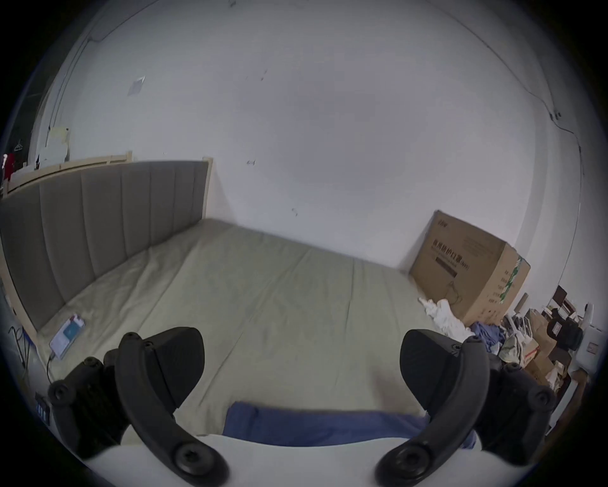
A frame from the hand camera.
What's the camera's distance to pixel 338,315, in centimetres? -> About 58.6 cm.
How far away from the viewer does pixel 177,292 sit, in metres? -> It's about 0.455 m away.
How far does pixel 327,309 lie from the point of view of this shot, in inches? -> Depth: 23.7 in.
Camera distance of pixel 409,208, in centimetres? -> Depth: 104.0 cm.
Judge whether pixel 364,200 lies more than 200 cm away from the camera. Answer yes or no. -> no
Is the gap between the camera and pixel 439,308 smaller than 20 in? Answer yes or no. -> no
